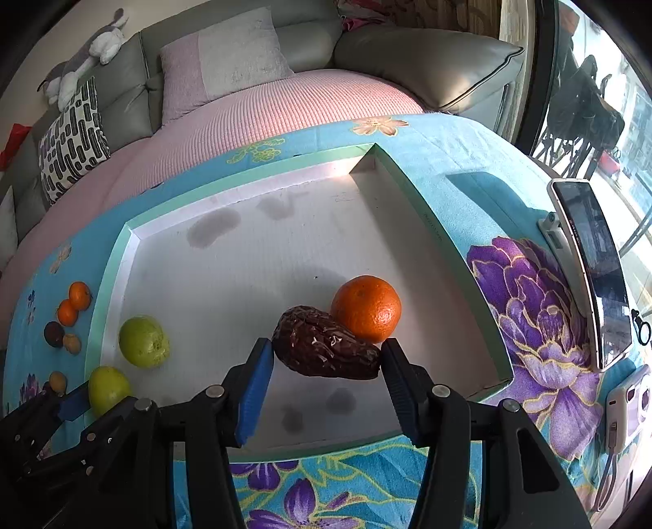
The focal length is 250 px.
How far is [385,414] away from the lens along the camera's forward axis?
124 mm

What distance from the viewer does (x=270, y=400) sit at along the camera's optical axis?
136mm

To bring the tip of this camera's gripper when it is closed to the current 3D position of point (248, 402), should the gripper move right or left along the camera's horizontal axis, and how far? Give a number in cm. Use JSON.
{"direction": "left", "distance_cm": 2.7}

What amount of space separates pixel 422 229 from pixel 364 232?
0.149 feet

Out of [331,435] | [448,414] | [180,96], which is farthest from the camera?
[180,96]

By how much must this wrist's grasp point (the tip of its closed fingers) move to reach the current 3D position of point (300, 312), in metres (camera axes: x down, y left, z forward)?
(-0.021, 0.013, -0.007)

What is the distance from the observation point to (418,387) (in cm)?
7.7

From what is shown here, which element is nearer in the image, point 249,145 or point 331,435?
point 331,435

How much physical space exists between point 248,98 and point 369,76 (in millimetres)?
297

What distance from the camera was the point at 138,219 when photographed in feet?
0.71

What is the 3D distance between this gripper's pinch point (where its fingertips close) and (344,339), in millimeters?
23

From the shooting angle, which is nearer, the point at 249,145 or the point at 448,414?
the point at 448,414

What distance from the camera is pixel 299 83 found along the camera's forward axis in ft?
1.49

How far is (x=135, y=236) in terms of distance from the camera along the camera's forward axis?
22.8cm

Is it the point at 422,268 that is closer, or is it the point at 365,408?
the point at 365,408

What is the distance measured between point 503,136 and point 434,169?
46.1cm

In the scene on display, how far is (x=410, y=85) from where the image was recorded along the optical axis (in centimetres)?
38.1

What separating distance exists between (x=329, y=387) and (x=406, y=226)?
0.436ft

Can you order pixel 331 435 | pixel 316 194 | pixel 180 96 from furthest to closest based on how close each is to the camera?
1. pixel 180 96
2. pixel 316 194
3. pixel 331 435

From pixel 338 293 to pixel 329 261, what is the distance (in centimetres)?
4.9

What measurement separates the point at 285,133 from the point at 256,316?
10.90 inches

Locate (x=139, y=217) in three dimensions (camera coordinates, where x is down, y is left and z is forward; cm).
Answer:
(-7.0, 20.6, 21.6)

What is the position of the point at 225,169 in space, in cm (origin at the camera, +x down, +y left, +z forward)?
(-14.4, 12.9, 28.2)

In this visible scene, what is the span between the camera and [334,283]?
172mm

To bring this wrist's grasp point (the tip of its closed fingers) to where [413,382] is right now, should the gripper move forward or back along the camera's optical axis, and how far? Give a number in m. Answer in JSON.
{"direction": "back", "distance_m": 0.050}

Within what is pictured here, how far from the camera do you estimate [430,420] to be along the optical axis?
6.6 centimetres

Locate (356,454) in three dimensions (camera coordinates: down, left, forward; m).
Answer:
(0.098, -0.018, 0.115)
